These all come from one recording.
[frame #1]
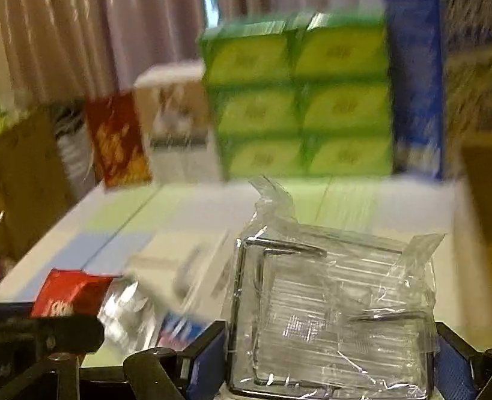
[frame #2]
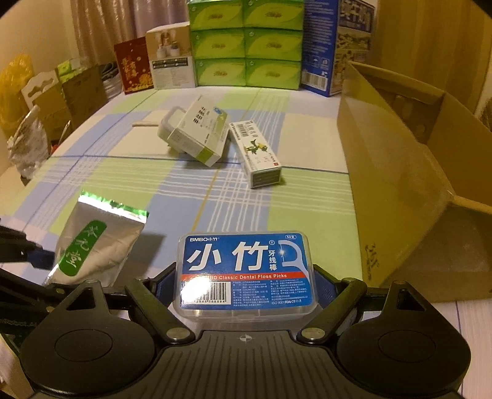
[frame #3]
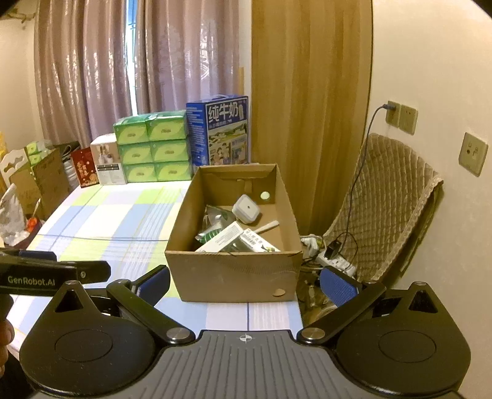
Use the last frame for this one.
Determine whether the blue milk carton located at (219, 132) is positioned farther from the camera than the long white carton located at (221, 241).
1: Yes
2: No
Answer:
1
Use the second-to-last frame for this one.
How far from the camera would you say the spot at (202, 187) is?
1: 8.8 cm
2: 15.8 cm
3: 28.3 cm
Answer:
3
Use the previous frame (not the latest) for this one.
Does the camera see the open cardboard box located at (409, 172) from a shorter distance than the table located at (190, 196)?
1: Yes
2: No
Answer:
1
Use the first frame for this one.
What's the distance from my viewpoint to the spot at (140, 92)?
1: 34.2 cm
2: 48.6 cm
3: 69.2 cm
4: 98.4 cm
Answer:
3
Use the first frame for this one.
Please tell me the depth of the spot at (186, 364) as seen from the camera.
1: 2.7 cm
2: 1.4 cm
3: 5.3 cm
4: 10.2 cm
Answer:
4
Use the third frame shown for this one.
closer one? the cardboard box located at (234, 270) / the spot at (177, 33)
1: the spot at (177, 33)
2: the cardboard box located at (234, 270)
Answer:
2
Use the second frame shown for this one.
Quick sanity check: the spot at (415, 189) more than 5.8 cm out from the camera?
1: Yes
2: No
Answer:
1
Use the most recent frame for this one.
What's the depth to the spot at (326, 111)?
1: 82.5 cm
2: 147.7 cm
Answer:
1
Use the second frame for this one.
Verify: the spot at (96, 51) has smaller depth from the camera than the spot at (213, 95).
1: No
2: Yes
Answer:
1
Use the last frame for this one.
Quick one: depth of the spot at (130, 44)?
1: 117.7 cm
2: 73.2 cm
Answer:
1
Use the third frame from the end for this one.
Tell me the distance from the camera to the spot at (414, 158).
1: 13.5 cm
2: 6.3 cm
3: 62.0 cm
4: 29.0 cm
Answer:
3
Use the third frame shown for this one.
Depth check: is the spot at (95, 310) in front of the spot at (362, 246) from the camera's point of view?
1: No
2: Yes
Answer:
2
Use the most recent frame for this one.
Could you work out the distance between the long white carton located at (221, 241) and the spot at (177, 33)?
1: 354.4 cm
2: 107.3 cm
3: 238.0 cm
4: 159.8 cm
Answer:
4
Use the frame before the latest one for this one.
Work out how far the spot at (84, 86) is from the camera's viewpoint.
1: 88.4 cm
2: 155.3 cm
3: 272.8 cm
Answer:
1
